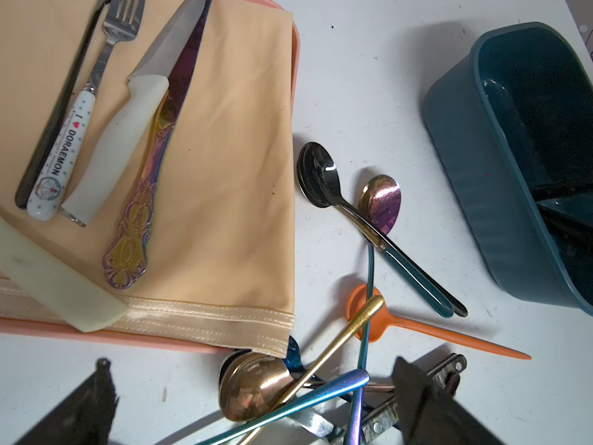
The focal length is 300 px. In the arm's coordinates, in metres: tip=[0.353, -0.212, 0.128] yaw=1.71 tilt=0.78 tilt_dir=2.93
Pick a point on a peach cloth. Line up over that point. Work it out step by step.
Peach cloth: pixel (222, 158)
Going straight down, the gripper lands at: (202, 334)
Error right in the picture ≈ 0.010 m
Error up in the picture ≈ 0.116 m
Picture right, in the arm's axes = (cos(yaw), sin(yaw)) = (cos(1.71), sin(1.71)) = (-0.139, 0.990)
Picture up, in the arm's axes = (-sin(yaw), cos(yaw)) = (-0.990, -0.139)
Move = error right × picture right + error up × picture up = 0.010 × (-0.139, 0.990) + 0.116 × (-0.990, -0.139) = (-0.116, -0.006) m
New position = tip + move = (0.353, -0.212) + (-0.116, -0.006) = (0.237, -0.218) m
Length of the move = √((-0.116)² + (-0.006)²) = 0.116 m
Lined up before the move (within 0.02 m)? 0.116 ≥ 0.02, so no
